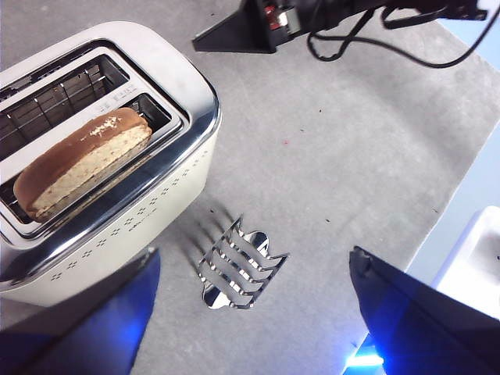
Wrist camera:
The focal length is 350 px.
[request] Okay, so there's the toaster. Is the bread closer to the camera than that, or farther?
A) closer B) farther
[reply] A)
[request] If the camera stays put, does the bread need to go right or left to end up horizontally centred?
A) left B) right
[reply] B)
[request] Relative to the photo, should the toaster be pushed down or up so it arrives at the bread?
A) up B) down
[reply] B)
